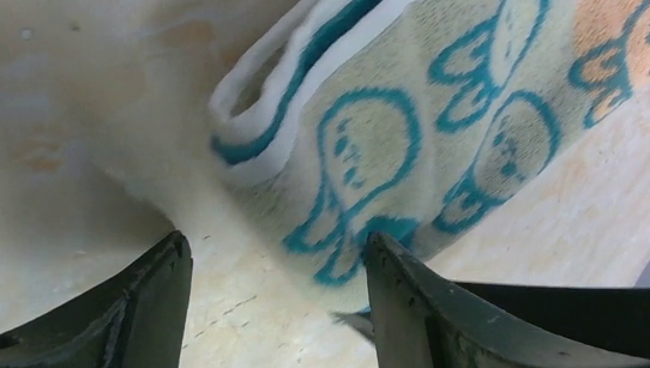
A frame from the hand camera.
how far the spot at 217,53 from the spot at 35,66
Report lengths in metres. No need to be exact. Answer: around 0.04 m
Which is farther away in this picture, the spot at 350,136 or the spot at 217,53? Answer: the spot at 350,136
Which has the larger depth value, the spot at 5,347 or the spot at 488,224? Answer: the spot at 488,224
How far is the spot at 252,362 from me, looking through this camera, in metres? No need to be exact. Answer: around 0.20 m
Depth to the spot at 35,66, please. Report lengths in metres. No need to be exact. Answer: around 0.10 m
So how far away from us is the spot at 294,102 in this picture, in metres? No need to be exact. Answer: around 0.13 m
